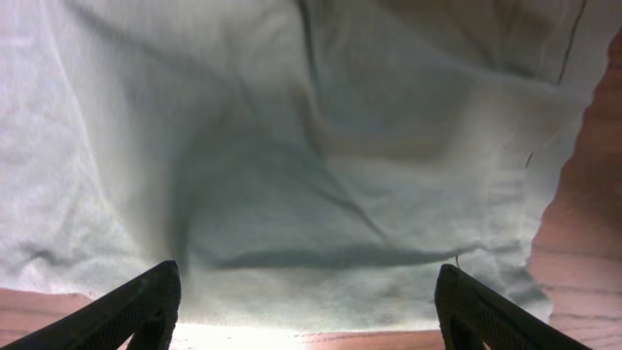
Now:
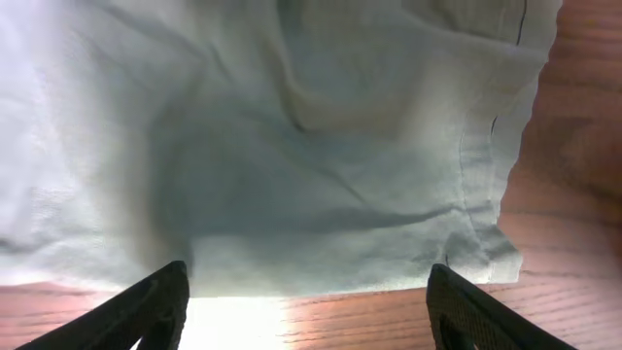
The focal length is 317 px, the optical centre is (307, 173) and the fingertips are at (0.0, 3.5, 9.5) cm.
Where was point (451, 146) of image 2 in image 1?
[480, 183]
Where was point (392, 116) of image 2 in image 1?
[418, 152]
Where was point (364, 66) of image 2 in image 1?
[392, 103]
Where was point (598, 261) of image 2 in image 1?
out of view
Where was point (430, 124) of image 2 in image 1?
[460, 161]
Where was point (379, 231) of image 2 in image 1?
[398, 269]
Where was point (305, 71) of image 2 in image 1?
[331, 106]
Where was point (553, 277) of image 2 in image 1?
[601, 321]
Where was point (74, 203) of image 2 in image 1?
[107, 224]
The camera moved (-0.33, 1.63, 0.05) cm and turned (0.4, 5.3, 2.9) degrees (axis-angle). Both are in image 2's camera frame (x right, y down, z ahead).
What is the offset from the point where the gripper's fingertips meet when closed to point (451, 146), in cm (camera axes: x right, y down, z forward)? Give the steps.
Same point in image 1: (480, 183)
Lens distortion: small
Corrected for the turn = (480, 183) rotated by (-0.4, -5.3, -2.9) degrees = (444, 177)
Disparity in y = 177 - 146 = 31 px
Pixels from centre = 177 - 173 = 4 px
Depth = (focal length · move down - pixels from centre · move ahead) / disparity = (317 · 1.63 - 4 · 0.05) / 31 = (516.71 - 0.2) / 31 = 516.51 / 31 = 16.7 cm
Right of the camera = (x - centre x) · depth / focal length = (451 - 307) · 16.7 / 317 = 7.6 cm
Down from the camera = (y - centre y) · depth / focal length = (146 - 173) · 16.7 / 317 = -1.4 cm
Offset = (right, down, depth) - fingertips = (7.6, -1.4, 16.7) - (0.0, 3.5, 9.5) = (7.6, -4.9, 7.2) cm
Between the fingers? no
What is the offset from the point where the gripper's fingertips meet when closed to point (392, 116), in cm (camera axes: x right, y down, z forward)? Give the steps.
Same point in image 1: (418, 152)
Lens distortion: small
Corrected for the turn = (418, 152) rotated by (-0.4, -5.3, -2.9) degrees = (385, 150)
Disparity in y = 150 - 116 = 34 px
Pixels from centre = 150 - 173 = -23 px
Depth = (focal length · move down - pixels from centre · move ahead) / disparity = (317 · 1.63 - (-23) · 0.05) / 34 = (516.71 - (-1.15)) / 34 = 517.86 / 34 = 15.2 cm
Right of the camera = (x - centre x) · depth / focal length = (392 - 307) · 15.2 / 317 = 4.1 cm
Down from the camera = (y - centre y) · depth / focal length = (116 - 173) · 15.2 / 317 = -2.7 cm
Offset = (right, down, depth) - fingertips = (4.1, -2.7, 15.2) - (0.0, 3.5, 9.5) = (4.1, -6.2, 5.7) cm
Between the fingers? no
